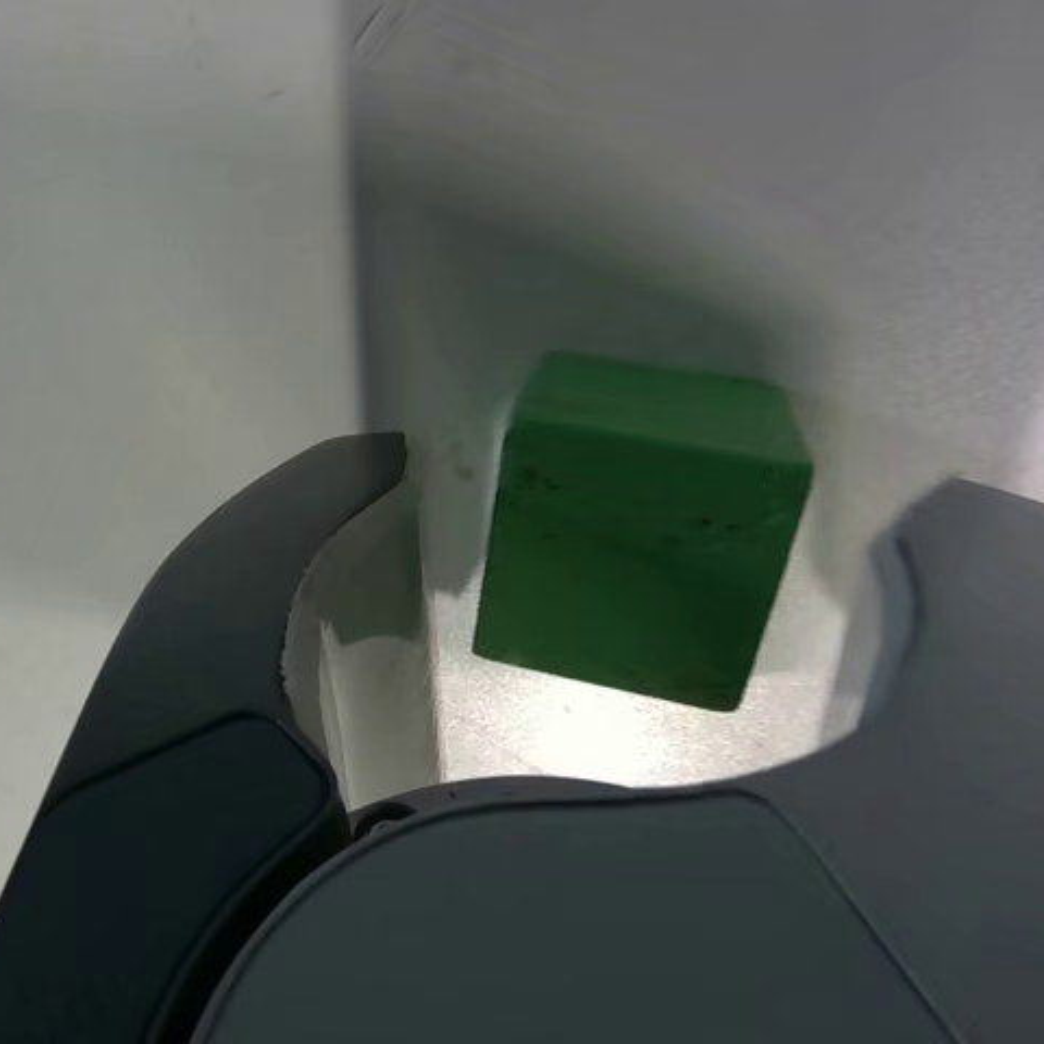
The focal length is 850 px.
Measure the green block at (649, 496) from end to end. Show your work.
Real size ≈ 4.9 cm
Opposite edges: (607, 683), (677, 373)
Size in pixels = √((677 - 607)² + (683 - 373)²) = 318 px
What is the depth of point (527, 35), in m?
0.128
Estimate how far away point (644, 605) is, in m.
0.119
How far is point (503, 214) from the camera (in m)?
0.140
